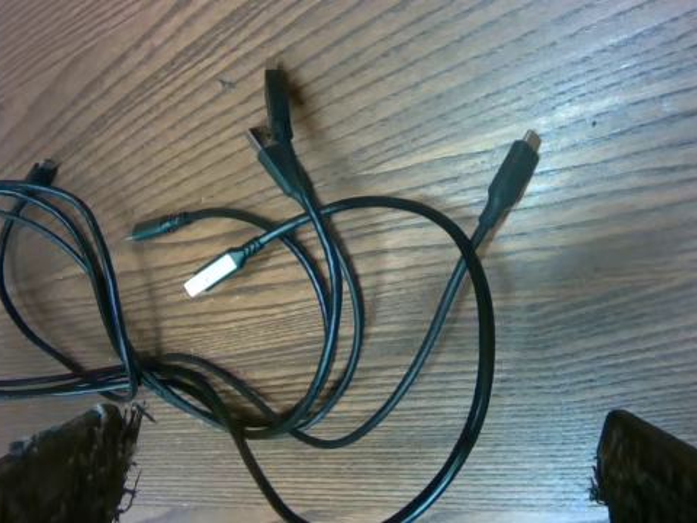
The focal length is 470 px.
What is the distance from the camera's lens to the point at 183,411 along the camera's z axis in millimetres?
287

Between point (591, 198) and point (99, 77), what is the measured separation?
27.4cm

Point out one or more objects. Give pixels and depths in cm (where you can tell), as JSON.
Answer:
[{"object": "pale flat plug", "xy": [215, 272], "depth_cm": 25.0}, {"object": "cables", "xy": [318, 291]}]

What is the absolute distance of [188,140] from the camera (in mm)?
258

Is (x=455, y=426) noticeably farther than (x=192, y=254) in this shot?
No

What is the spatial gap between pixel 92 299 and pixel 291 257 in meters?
0.15

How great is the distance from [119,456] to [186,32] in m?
0.23

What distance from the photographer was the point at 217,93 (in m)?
0.24

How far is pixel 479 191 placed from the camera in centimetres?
19.3

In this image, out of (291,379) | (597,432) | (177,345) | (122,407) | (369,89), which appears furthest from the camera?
(122,407)

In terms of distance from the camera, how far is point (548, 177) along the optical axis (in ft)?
0.59

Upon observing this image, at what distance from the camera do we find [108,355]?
31.0 cm

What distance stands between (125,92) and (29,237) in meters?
0.13

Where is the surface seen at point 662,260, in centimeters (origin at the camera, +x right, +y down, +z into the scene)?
(11.6, 0.0, 16.7)

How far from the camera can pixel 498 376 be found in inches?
7.87

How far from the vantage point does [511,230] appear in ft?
0.62

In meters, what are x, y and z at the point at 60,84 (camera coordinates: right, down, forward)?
(-0.177, -0.109, 0.296)

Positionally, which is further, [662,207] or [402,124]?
[402,124]
